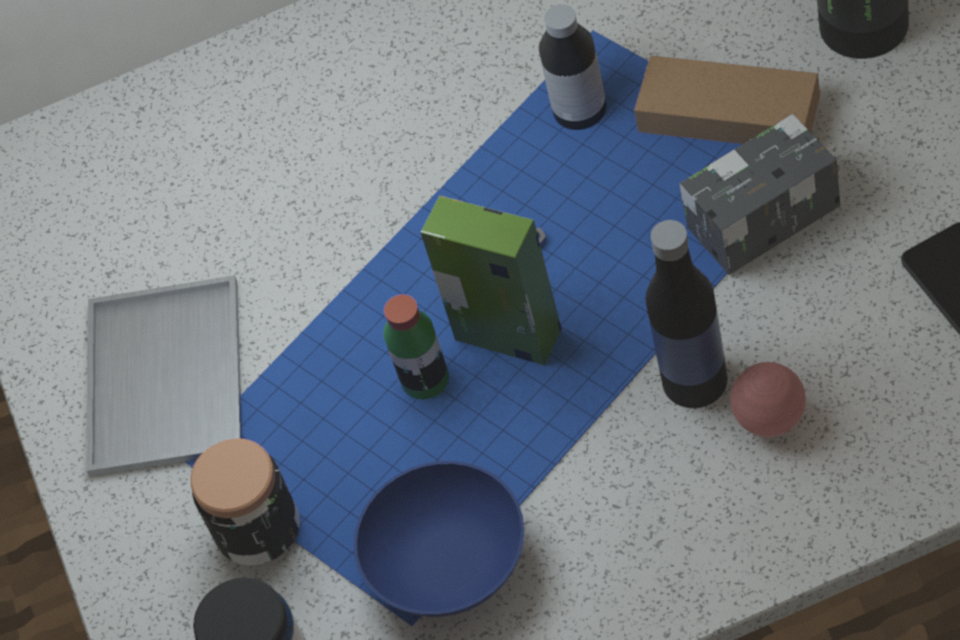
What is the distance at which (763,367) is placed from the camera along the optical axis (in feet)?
7.264

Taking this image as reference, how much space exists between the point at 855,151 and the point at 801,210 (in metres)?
0.108

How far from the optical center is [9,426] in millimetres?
3524

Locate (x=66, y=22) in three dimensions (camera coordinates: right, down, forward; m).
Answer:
(-0.414, -0.298, 2.524)

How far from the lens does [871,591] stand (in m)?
3.167

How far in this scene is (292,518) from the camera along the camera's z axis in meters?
2.246

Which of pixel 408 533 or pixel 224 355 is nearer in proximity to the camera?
pixel 408 533

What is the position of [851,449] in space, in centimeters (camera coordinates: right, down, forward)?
(32.8, 11.4, 222.7)

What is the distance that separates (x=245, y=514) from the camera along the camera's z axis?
2.187m

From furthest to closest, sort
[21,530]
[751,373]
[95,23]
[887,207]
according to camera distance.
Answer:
1. [21,530]
2. [95,23]
3. [887,207]
4. [751,373]

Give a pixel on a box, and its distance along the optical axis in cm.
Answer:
[721,99], 241.5 cm

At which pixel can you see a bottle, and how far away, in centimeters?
(571, 70), 239.3 centimeters

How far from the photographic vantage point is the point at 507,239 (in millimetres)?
2191

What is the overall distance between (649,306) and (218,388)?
1.457ft

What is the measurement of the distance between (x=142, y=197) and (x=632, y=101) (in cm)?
49.7

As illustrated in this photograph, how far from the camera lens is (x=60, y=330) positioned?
2.443 metres

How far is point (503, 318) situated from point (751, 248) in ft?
0.803

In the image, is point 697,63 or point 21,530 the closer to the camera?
point 697,63

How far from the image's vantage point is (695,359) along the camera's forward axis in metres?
2.210
